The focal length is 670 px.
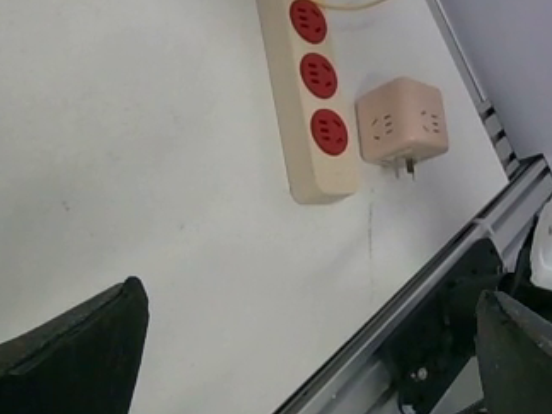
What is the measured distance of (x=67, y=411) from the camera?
109mm

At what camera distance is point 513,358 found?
4.52 inches

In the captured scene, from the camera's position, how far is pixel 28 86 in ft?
1.292

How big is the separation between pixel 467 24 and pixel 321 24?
30.7 cm

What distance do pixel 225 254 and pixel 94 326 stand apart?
331mm

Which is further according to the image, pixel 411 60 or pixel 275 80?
pixel 411 60

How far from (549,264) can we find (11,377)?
0.401 meters

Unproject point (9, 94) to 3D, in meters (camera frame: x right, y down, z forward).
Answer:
(-0.147, -0.062, 0.385)

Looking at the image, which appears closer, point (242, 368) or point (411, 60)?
point (242, 368)

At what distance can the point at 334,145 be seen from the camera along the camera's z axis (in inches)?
19.74

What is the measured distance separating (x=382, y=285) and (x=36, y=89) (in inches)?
11.77

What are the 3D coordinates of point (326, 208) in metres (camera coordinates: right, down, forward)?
(0.040, 0.001, 0.522)

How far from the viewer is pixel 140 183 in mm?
423

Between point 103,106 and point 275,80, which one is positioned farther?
point 275,80

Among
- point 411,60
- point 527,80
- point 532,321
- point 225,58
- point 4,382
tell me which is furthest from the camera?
point 527,80

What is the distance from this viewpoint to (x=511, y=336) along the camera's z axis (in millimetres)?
117

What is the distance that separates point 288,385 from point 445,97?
1.179ft

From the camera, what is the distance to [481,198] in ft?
2.210

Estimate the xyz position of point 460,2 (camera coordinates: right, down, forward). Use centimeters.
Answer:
(21.3, -23.5, 75.5)

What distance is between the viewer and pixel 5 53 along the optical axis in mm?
390

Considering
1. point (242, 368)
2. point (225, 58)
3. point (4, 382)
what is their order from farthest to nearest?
point (225, 58) → point (242, 368) → point (4, 382)

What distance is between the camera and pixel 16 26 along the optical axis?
398 millimetres

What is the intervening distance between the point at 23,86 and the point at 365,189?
279 millimetres
